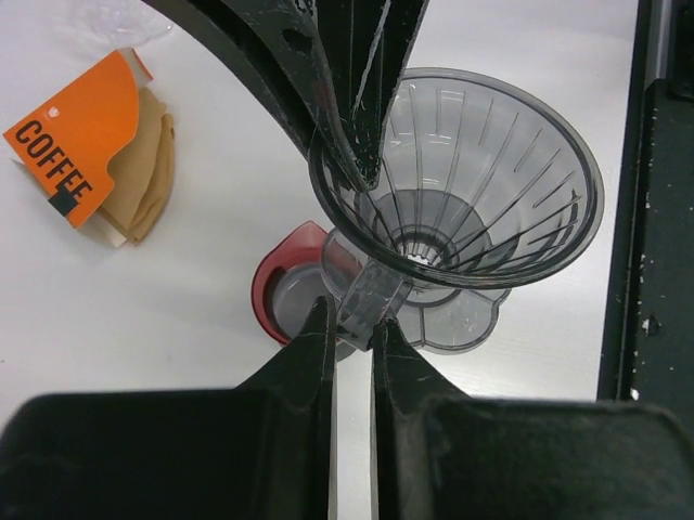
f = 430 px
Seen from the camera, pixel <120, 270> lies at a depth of 40.3 cm.
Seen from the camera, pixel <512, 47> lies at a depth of 46.7 cm.
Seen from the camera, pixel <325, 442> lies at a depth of 8.4 cm.
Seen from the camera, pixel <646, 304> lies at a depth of 39.5 cm.
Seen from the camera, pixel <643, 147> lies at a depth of 43.8 cm.
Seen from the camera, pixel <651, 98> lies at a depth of 44.6 cm.
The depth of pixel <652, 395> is 37.5 cm.
